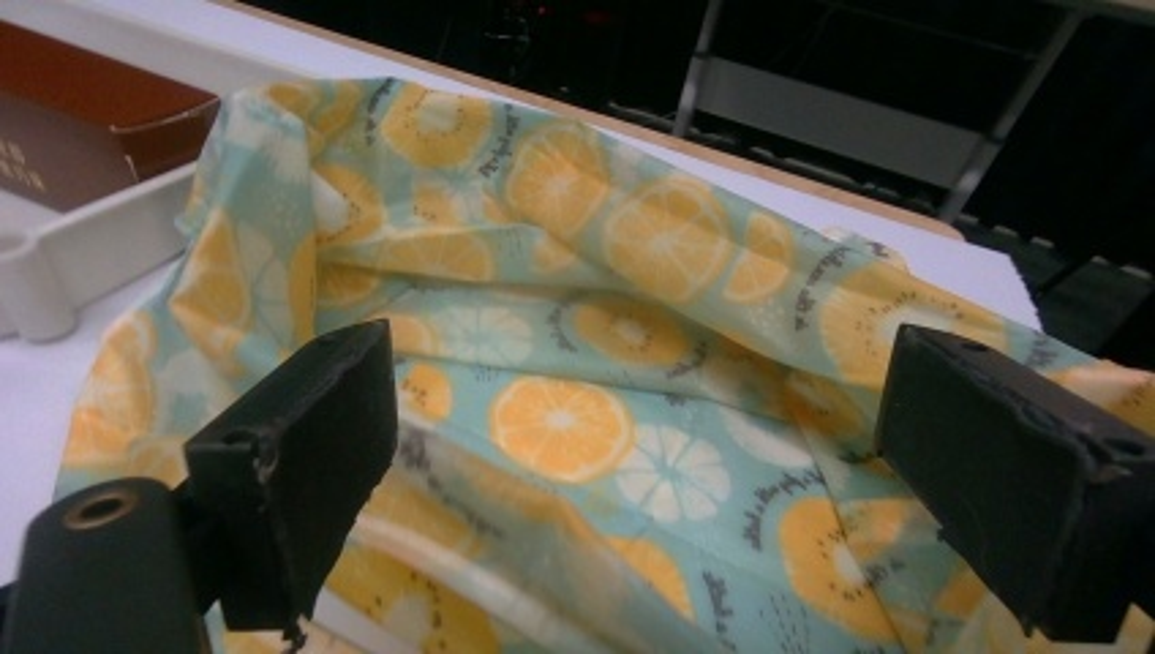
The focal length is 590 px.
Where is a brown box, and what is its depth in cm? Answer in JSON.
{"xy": [107, 123], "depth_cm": 21.6}
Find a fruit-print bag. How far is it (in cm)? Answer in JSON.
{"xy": [638, 500], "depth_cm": 19.9}
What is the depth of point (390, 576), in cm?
14.5
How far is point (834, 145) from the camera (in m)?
1.628
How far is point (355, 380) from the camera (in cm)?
8.0
